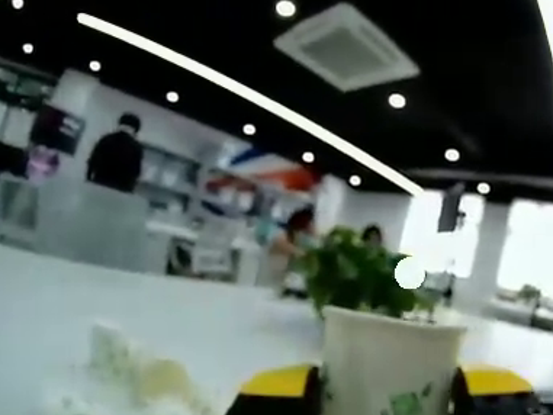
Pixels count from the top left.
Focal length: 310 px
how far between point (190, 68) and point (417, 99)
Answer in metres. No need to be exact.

2.7

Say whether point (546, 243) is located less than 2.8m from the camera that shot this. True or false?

false

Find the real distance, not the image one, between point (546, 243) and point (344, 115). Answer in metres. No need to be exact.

4.1

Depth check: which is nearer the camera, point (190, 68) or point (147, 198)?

point (190, 68)

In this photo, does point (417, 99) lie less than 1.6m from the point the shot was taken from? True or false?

false

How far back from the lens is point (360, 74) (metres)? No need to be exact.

2.5

